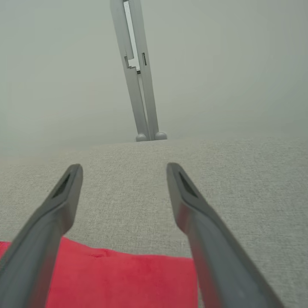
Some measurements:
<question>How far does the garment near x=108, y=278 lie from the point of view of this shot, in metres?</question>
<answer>0.173</answer>
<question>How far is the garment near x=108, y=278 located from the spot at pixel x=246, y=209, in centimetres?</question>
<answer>17.4</answer>
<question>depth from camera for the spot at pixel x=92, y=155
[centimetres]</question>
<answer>42.5</answer>
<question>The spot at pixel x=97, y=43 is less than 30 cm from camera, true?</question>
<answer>No.</answer>
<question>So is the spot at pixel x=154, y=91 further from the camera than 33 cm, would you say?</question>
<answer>Yes.</answer>
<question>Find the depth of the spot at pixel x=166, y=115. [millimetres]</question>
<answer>729</answer>
